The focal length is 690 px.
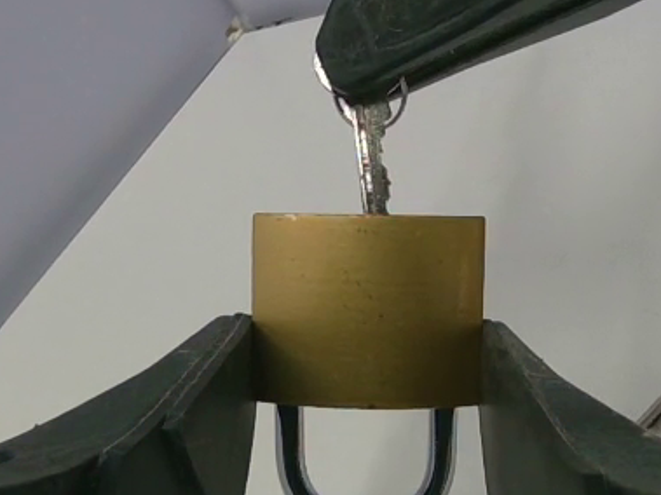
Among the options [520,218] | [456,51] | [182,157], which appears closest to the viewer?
[456,51]

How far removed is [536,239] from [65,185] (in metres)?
0.468

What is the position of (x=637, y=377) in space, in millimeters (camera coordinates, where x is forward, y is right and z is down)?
(274, 128, 54)

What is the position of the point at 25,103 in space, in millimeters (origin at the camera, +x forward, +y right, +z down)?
(624, -267, -126)

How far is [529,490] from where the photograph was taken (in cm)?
9.6

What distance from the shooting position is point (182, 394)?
0.102m

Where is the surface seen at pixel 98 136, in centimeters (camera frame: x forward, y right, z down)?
(68.5, -22.4, -10.8)

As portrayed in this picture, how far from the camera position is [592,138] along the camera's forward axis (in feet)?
1.281

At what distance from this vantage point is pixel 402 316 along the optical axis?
5.32 inches

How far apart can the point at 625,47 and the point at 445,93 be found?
0.128m

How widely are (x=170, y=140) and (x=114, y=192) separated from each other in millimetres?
73

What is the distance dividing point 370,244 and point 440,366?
0.093ft

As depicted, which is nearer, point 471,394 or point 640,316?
point 471,394

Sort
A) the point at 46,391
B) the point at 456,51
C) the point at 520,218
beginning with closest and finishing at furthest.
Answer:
the point at 456,51 < the point at 520,218 < the point at 46,391

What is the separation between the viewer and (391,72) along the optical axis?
137mm

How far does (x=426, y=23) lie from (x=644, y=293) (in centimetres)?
21.9

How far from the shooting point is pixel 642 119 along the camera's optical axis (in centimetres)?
38.2

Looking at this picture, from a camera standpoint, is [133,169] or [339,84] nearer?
[339,84]

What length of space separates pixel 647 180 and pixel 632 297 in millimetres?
79

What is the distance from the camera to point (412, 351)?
0.135m

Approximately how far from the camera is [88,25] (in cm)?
67.5

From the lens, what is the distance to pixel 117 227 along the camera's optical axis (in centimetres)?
58.7

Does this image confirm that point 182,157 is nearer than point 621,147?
No
